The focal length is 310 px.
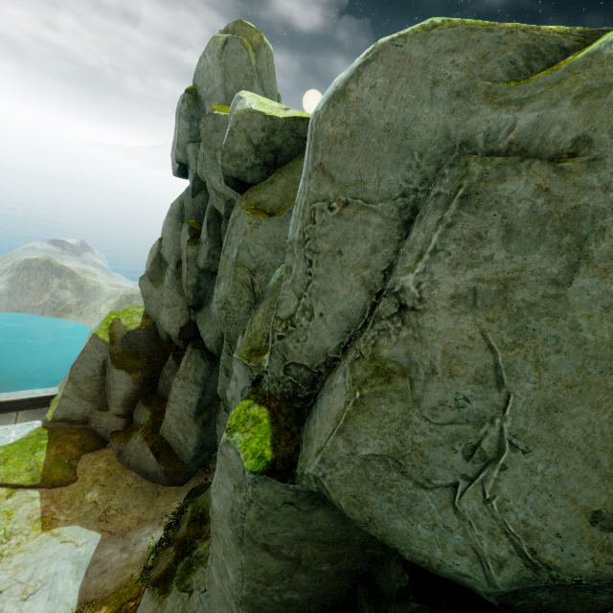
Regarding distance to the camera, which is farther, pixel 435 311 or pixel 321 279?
pixel 321 279

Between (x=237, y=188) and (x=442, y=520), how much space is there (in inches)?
270

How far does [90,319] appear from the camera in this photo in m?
45.3

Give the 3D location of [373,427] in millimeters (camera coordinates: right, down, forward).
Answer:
(563, 1025, 2594)

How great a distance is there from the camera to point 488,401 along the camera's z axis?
7.51ft

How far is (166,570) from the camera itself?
8.52 meters

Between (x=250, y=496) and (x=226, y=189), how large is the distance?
822cm

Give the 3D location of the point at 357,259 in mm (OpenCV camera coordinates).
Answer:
(508, -470, 3039)

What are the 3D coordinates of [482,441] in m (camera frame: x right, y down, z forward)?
(1.35, 1.03, 2.35)

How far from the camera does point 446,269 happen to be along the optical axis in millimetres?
2332

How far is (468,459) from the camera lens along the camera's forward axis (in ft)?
7.88

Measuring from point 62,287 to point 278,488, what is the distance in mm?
56959

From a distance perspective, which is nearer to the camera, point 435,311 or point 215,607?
point 435,311

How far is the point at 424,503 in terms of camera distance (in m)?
2.58

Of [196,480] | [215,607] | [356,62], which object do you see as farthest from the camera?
[196,480]

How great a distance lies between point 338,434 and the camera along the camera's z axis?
8.91ft

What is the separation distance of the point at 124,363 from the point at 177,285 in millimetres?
5619

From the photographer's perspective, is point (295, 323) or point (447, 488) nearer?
point (447, 488)

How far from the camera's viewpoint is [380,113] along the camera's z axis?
2.74 meters

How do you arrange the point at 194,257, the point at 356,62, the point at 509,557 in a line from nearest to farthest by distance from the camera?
1. the point at 509,557
2. the point at 356,62
3. the point at 194,257

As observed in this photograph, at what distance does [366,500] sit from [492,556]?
3.31 ft

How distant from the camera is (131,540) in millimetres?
12062

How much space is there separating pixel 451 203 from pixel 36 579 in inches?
665
